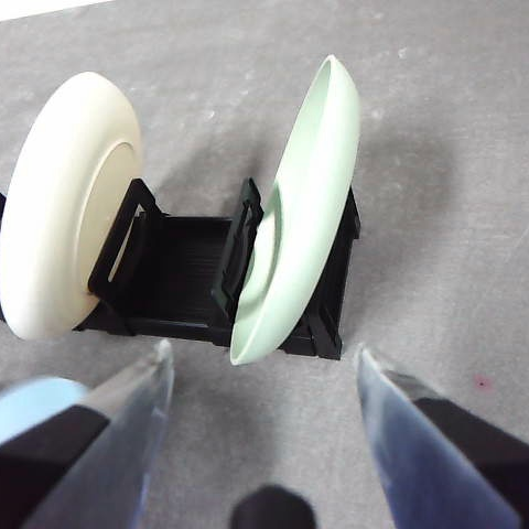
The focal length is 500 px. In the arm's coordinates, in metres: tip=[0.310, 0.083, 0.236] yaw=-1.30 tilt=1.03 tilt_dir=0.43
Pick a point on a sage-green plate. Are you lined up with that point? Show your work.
Sage-green plate: at (306, 211)
Going straight down, the gripper lands at: (353, 512)
Offset right in the image ≈ 0.007 m, ignoring height (the point only appears left of the landing spot because of the viewpoint)
Offset up in the image ≈ 0.095 m
Image right, in the arm's axes = (cos(yaw), sin(yaw)) = (cos(-1.30), sin(-1.30)) = (0.267, -0.964)
Image up, in the arm's axes = (-sin(yaw), cos(yaw)) = (0.964, 0.267)
Move = offset right × image right + offset up × image up = 0.007 × (0.267, -0.964) + 0.095 × (0.964, 0.267) = (0.093, 0.019) m
Target = tip + move = (0.310, 0.083) + (0.093, 0.019) = (0.403, 0.102) m
Length of the move = √(0.093² + 0.019²) = 0.095 m
Lined up (within 0.02 m)? 0.095 ≥ 0.02, so no
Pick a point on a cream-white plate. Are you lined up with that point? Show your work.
Cream-white plate: at (71, 211)
Going straight down, the gripper lands at: (353, 512)
Offset right in the image ≈ -0.137 m
Offset up in the image ≈ 0.142 m
Image right, in the arm's axes = (cos(yaw), sin(yaw)) = (cos(-1.30), sin(-1.30)) = (0.267, -0.964)
Image up, in the arm's axes = (-sin(yaw), cos(yaw)) = (0.964, 0.267)
Move = offset right × image right + offset up × image up = -0.137 × (0.267, -0.964) + 0.142 × (0.964, 0.267) = (0.100, 0.170) m
Target = tip + move = (0.310, 0.083) + (0.100, 0.170) = (0.410, 0.253) m
Length of the move = √(0.100² + 0.170²) = 0.197 m
Lined up (within 0.02 m)? 0.197 ≥ 0.02, so no
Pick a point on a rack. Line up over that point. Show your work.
Rack: at (170, 277)
Going straight down, the gripper lands at: (353, 512)
Offset right in the image ≈ -0.140 m
Offset up in the image ≈ 0.189 m
Image right, in the arm's axes = (cos(yaw), sin(yaw)) = (cos(-1.30), sin(-1.30)) = (0.267, -0.964)
Image up, in the arm's axes = (-sin(yaw), cos(yaw)) = (0.964, 0.267)
Move = offset right × image right + offset up × image up = -0.140 × (0.267, -0.964) + 0.189 × (0.964, 0.267) = (0.145, 0.185) m
Target = tip + move = (0.310, 0.083) + (0.145, 0.185) = (0.455, 0.268) m
Length of the move = √(0.145² + 0.185²) = 0.235 m
Lined up already (within 0.02 m)? 0.235 ≥ 0.02, so no
